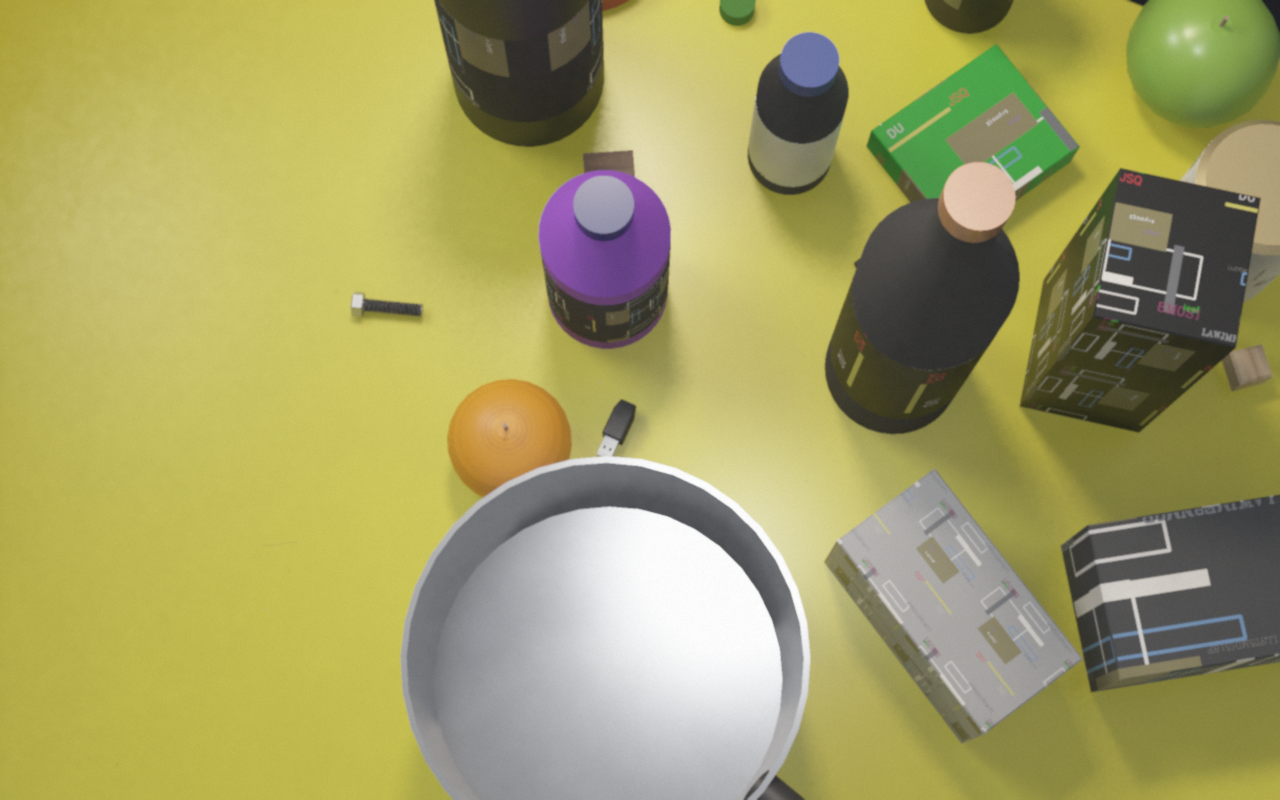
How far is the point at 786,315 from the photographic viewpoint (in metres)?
1.16

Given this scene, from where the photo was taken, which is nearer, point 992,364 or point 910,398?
point 910,398

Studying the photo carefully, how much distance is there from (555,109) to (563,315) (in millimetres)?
115

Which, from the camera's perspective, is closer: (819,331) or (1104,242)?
(1104,242)

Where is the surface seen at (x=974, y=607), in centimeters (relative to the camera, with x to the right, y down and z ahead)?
(17.1, 10.6, 105.1)

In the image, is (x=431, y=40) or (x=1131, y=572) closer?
(x=1131, y=572)

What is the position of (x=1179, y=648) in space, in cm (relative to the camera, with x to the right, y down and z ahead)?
(27.5, 12.7, 105.1)

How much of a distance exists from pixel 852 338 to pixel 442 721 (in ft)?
1.00

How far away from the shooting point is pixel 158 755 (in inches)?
43.60

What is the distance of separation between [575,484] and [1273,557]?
0.36 metres

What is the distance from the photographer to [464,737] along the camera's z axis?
3.629ft

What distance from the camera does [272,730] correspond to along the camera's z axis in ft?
3.64

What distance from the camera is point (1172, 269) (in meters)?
0.97

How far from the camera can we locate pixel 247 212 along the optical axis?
1.18 m

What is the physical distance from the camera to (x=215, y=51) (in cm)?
119.8

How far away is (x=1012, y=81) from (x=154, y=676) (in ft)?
1.90

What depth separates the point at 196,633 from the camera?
112.2 cm
